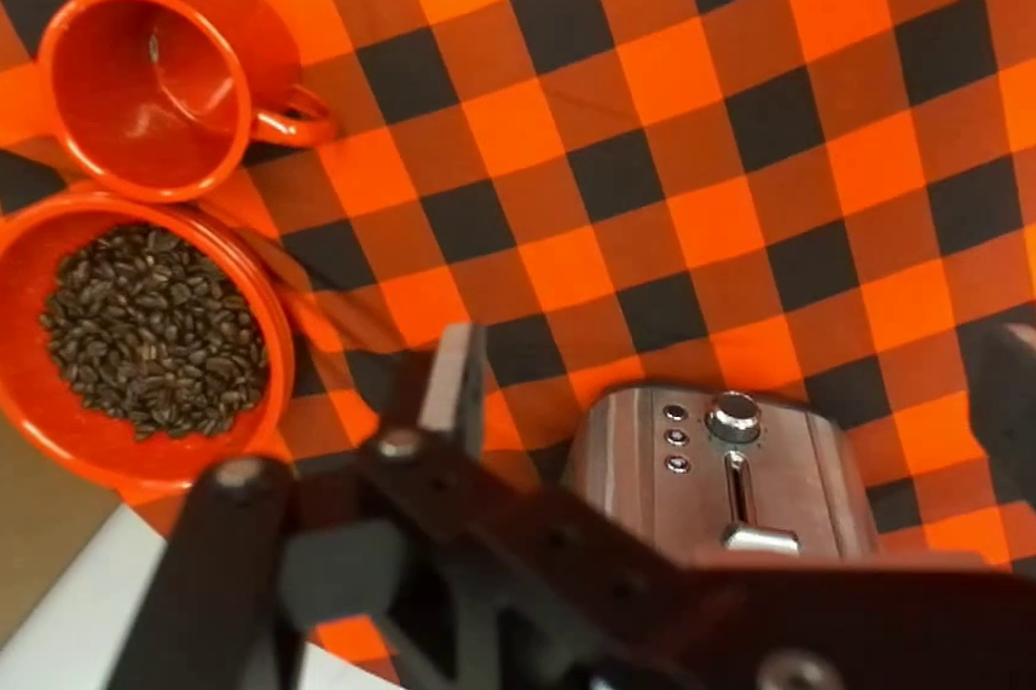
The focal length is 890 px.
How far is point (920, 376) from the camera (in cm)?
47.0
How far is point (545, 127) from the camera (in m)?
0.438
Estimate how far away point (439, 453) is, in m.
0.115
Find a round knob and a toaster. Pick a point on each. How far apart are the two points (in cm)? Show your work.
Round knob: pixel (734, 410), depth ≈ 43.8 cm
Toaster: pixel (713, 468), depth ≈ 42.1 cm
Gap in the image plane ≈ 2.8 cm
Depth gap = 43.8 − 42.1 = 1.7 cm
Total distance = √(gap in the image plane² + depth gap²) = √(2.8² + 1.7²) = 3.3 cm
